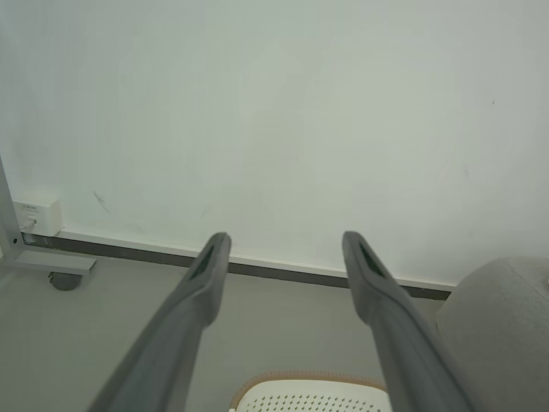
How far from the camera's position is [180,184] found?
0.69m

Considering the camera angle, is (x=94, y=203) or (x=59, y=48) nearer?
(x=59, y=48)

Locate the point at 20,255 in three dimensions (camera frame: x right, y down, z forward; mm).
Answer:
(-576, 112, 614)

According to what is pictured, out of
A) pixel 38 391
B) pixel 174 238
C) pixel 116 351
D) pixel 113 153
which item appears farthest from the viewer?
pixel 174 238

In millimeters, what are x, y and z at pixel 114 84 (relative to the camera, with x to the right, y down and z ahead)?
(-333, -251, 585)

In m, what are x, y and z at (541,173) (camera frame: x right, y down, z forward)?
(0.702, -0.088, 0.695)

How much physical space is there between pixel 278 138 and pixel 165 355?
24.14 inches

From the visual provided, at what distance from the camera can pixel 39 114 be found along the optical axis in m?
0.60

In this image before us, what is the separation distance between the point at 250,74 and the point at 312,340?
2.049ft

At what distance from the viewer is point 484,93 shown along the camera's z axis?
1.987 feet

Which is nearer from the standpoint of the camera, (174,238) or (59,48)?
(59,48)

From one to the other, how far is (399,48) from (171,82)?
0.47 meters

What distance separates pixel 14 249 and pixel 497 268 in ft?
3.41

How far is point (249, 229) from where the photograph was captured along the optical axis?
754 millimetres

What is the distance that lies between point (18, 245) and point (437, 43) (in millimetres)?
1000

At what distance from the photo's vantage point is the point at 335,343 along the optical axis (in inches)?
26.54

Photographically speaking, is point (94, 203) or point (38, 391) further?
point (94, 203)

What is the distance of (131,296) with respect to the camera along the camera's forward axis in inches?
26.63

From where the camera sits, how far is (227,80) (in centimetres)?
58.8

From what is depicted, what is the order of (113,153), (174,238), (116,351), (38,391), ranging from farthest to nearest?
(174,238), (113,153), (116,351), (38,391)

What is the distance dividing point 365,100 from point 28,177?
812mm

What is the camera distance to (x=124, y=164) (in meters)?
0.66

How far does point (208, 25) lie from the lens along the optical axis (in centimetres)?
54.3
